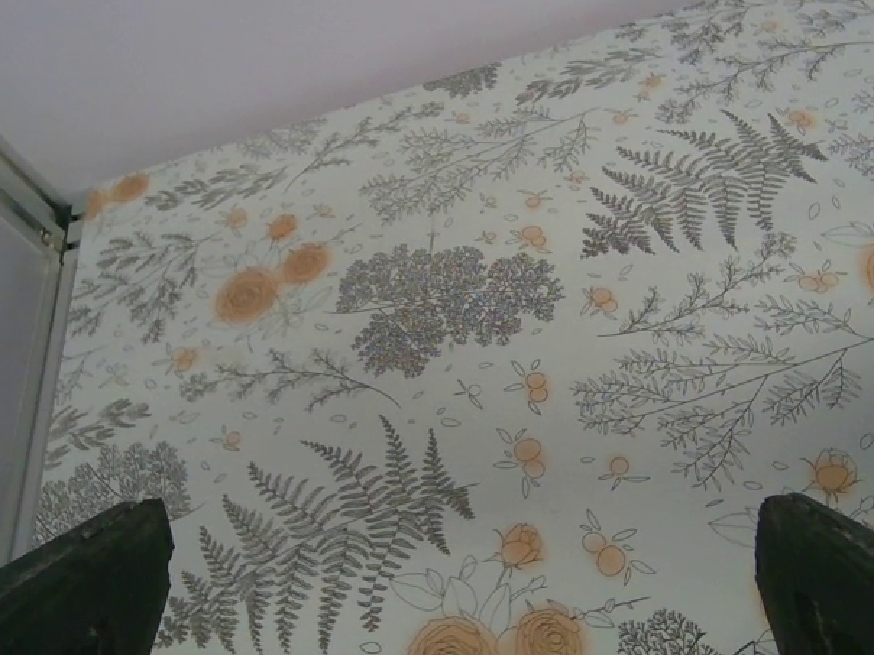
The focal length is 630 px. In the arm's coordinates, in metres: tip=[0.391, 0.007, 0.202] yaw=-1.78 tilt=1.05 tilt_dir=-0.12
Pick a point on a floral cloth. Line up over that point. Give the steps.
Floral cloth: pixel (592, 294)
Where the gripper would land: below the picture
Error right in the picture: about 0.043 m
Error up in the picture: about 0.175 m
Picture right, in the arm's axes = (cos(yaw), sin(yaw)) = (cos(-1.78), sin(-1.78)) = (-0.208, -0.978)
Picture up, in the arm's axes = (-sin(yaw), cos(yaw)) = (0.978, -0.208)
Move = error right * picture right + error up * picture up = 0.043 * (-0.208, -0.978) + 0.175 * (0.978, -0.208) = (0.162, -0.078) m
Target = tip + move = (0.391, 0.007) + (0.162, -0.078) = (0.553, -0.071) m
Length of the move = sqrt(0.162^2 + (-0.078)^2) = 0.180 m
Lined up already (within 0.02 m)? 0.180 >= 0.02, so no
